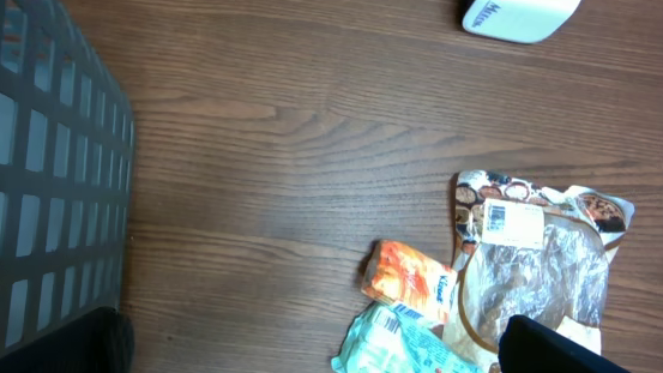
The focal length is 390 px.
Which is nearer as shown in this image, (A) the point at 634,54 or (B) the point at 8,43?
(B) the point at 8,43

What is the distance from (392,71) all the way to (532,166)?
0.169 m

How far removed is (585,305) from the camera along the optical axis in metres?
0.331

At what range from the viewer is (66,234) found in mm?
207

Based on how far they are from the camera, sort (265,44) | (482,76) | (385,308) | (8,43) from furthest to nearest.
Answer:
(482,76)
(265,44)
(385,308)
(8,43)

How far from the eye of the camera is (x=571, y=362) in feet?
0.238

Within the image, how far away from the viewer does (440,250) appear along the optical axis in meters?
0.376

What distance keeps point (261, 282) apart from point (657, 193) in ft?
1.348

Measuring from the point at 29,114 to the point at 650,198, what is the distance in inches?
20.57

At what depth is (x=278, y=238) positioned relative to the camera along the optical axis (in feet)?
1.168

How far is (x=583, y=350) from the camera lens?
75 mm

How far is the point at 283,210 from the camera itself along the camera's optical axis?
0.359 meters

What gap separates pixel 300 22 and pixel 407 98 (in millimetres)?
128

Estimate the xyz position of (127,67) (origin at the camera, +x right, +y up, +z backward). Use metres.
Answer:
(-0.189, 0.110, -0.352)

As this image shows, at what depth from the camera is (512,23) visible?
1.231 ft

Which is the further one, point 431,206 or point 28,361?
point 431,206

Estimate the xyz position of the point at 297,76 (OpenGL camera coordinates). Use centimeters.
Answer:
(-3.3, 10.5, -37.3)

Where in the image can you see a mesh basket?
[25, 157]
